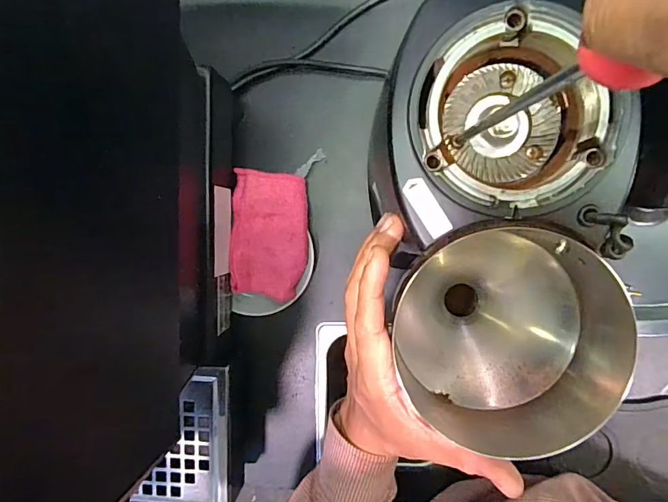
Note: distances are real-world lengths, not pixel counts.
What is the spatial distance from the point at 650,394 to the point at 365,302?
439mm

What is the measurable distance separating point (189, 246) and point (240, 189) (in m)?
0.124

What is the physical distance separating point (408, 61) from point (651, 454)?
52.5 cm

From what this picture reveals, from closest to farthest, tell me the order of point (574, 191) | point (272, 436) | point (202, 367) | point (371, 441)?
point (574, 191) → point (371, 441) → point (202, 367) → point (272, 436)

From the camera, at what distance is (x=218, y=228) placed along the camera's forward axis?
0.448 metres

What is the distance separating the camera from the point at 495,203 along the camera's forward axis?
0.220m

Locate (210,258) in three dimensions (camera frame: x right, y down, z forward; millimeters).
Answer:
(-121, 7, 434)

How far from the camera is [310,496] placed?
0.369 meters

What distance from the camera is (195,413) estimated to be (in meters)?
0.442

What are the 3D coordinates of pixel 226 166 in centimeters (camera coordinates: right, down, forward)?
(-11.7, -9.2, 47.9)

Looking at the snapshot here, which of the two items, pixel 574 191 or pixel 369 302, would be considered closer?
pixel 574 191

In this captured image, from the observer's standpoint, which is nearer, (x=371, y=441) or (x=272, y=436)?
(x=371, y=441)

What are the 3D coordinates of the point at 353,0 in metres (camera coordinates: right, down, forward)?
(0.024, -0.310, 0.546)

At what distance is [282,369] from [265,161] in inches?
9.84

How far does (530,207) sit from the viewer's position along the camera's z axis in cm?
21.8

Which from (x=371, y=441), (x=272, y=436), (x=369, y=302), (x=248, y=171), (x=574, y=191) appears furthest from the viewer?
(x=272, y=436)

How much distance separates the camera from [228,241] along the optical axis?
0.475 metres

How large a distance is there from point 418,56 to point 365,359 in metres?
0.169

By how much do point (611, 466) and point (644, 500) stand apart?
0.050 meters

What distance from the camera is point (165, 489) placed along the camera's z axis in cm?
45.3

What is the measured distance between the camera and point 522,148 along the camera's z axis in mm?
249

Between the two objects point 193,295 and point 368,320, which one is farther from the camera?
point 193,295

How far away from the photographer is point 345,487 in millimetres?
339
